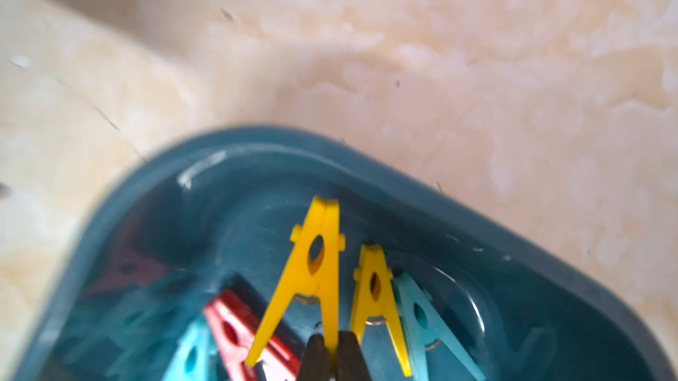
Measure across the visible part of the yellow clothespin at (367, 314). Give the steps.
Actual size ≈ 2.1 cm
Opposite edges: (351, 318), (397, 308)
Apparent size = √((397 - 351)² + (318 - 308)²) = 47 px
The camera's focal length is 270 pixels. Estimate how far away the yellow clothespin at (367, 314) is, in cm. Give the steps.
Distance from the camera = focal length · actual size / apparent size = 270 · 2.1 / 47 = 12.1 cm
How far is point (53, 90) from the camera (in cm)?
13.0
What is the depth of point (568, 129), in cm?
13.4
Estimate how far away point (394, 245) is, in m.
0.129
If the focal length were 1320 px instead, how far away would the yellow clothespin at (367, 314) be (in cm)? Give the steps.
Distance from the camera = focal length · actual size / apparent size = 1320 · 2.1 / 47 = 59.0 cm
